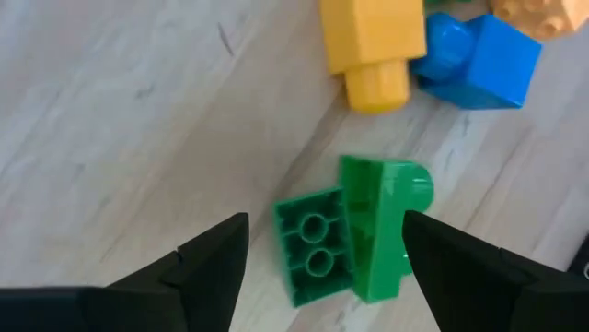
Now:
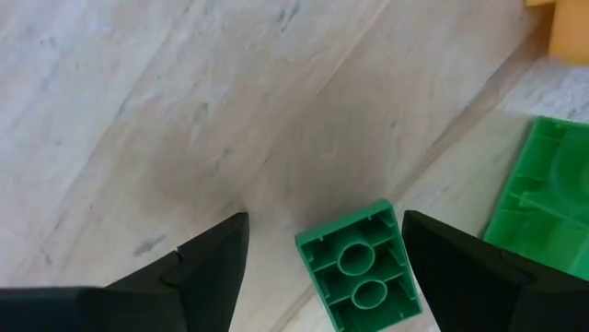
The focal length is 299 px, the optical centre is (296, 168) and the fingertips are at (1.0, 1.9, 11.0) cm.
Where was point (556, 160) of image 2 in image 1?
[370, 186]
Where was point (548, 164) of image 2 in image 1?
[366, 189]
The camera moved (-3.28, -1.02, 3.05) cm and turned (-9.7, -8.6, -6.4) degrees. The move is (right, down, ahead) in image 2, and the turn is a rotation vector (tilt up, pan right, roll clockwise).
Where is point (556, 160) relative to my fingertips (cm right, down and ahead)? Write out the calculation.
Match in image 1: (370, 186)
Lens distortion: small
Without the rotation = (370, 186) rotated by (9.7, 8.6, 6.4) degrees = (420, 146)
Parallax in x = 420 - 556 = -136 px
Pixels from centre = 420 - 296 = 124 px
Depth = (focal length · move right - pixels from centre · move ahead) / parallax = (299 · (-3.28) - 124 · 3.05) / (-136) = (-980.72 - 378.2) / (-136) = -1358.92 / (-136) = 10.0 cm
Right of the camera = (x - centre x) · depth / focal length = (556 - 296) · 10.0 / 299 = 8.7 cm
Down from the camera = (y - centre y) · depth / focal length = (160 - 168) · 10.0 / 299 = -0.3 cm
Offset = (right, down, depth) - fingertips = (8.7, -0.3, 10.0) - (1.0, 1.9, 11.0) = (7.7, -2.2, -1.0) cm
Between the fingers? no
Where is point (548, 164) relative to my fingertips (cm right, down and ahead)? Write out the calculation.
Match in image 1: (366, 189)
Lens distortion: small
Without the rotation = (366, 189) rotated by (9.7, 8.6, 6.4) degrees = (415, 149)
Parallax in x = 415 - 548 = -133 px
Pixels from centre = 415 - 296 = 119 px
Depth = (focal length · move right - pixels from centre · move ahead) / parallax = (299 · (-3.28) - 119 · 3.05) / (-133) = (-980.72 - 362.95) / (-133) = -1343.67 / (-133) = 10.1 cm
Right of the camera = (x - centre x) · depth / focal length = (548 - 296) · 10.1 / 299 = 8.5 cm
Down from the camera = (y - centre y) · depth / focal length = (164 - 168) · 10.1 / 299 = -0.1 cm
Offset = (right, down, depth) - fingertips = (8.5, -0.1, 10.1) - (1.0, 1.9, 11.0) = (7.5, -2.0, -0.9) cm
Between the fingers? no
